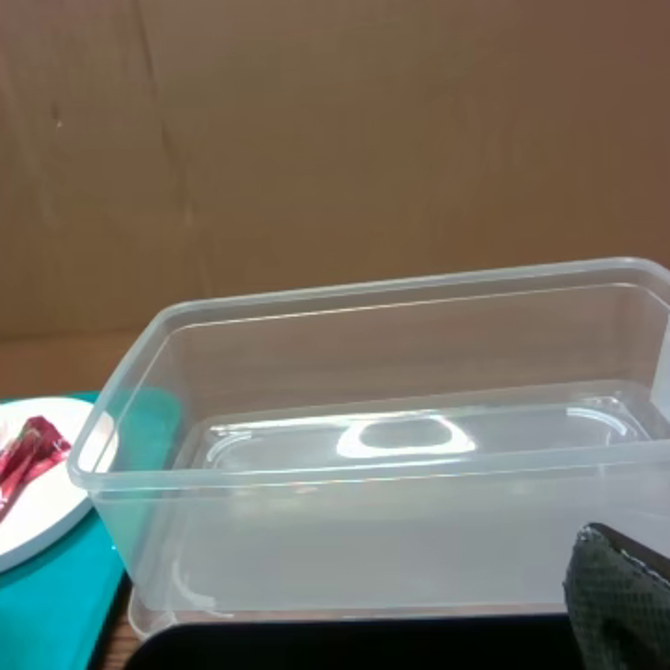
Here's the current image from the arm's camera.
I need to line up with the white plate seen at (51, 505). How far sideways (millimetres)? 148 to the left
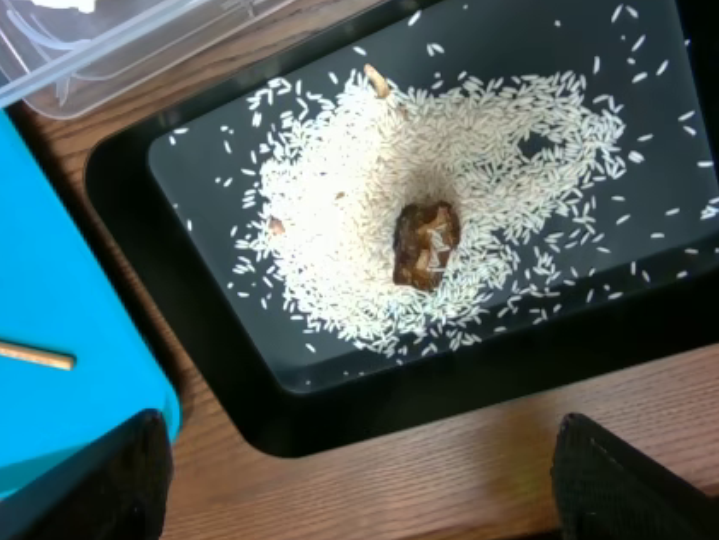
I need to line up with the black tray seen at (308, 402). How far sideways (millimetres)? 31 to the left
